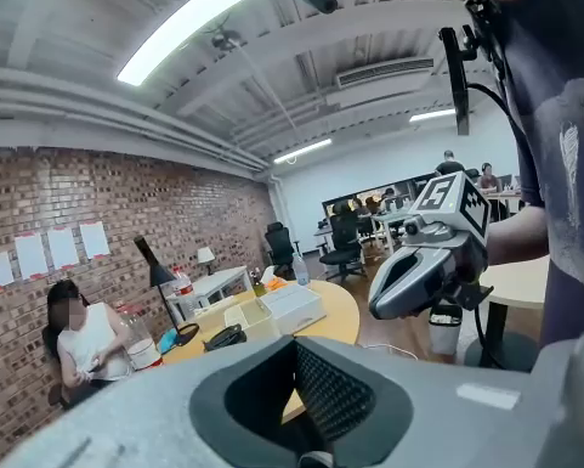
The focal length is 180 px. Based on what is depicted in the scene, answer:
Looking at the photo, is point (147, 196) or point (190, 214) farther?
point (190, 214)

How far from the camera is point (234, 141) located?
2935 mm

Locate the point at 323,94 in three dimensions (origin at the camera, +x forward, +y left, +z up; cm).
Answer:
(230.1, -45.5, 202.7)

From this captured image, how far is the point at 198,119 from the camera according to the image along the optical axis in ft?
7.439

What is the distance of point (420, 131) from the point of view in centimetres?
379.7

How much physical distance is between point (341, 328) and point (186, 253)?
2.047 metres

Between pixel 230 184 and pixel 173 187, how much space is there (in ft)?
4.609

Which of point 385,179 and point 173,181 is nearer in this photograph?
point 173,181

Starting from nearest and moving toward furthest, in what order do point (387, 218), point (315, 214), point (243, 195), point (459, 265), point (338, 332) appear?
point (459, 265) → point (338, 332) → point (387, 218) → point (243, 195) → point (315, 214)

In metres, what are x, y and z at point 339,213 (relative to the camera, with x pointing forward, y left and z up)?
(2.702, -0.710, 0.315)

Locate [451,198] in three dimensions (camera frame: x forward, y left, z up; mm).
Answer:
(163, -174, 41)

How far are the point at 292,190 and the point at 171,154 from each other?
10.753 feet

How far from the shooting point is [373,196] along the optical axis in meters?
4.387

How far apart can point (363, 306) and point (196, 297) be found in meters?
1.675

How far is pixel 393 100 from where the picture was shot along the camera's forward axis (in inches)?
96.87

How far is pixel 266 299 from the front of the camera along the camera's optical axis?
29.53 inches

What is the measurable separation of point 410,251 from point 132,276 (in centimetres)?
197.3

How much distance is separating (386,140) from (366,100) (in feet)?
6.823

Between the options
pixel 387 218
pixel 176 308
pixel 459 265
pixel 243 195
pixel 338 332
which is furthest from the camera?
pixel 243 195

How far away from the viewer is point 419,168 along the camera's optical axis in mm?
3946

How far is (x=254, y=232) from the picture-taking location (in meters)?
3.793

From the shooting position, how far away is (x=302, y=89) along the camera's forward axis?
2.304m

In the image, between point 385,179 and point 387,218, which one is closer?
point 387,218
